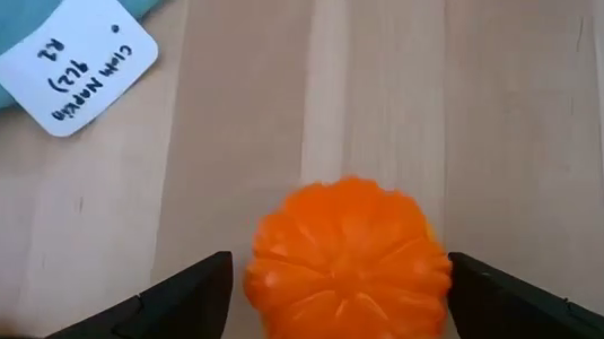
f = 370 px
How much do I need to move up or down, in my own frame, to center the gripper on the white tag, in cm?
up 5.6
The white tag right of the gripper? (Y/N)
N
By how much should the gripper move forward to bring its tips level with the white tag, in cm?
4.0
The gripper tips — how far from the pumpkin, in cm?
2.2
